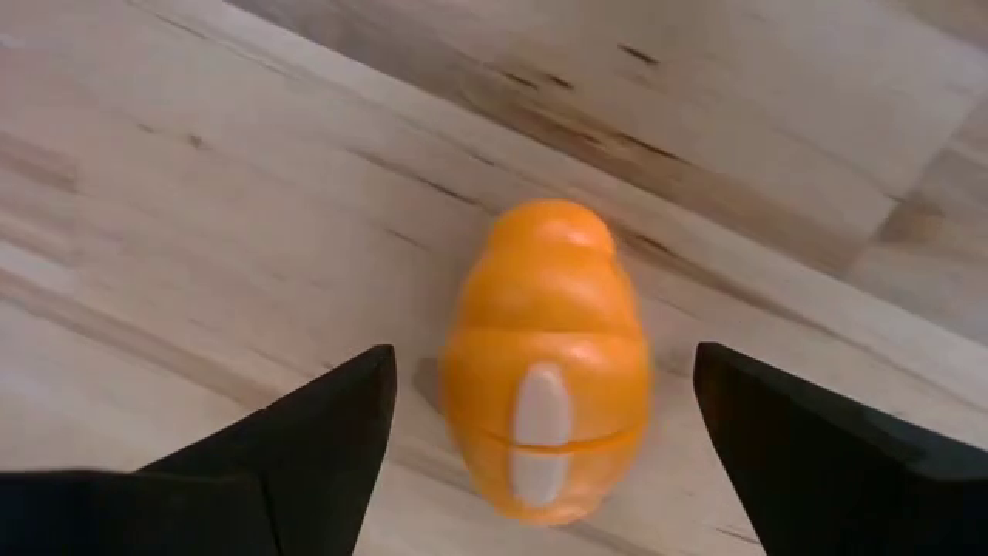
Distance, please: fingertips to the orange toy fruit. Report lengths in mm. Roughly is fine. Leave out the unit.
24
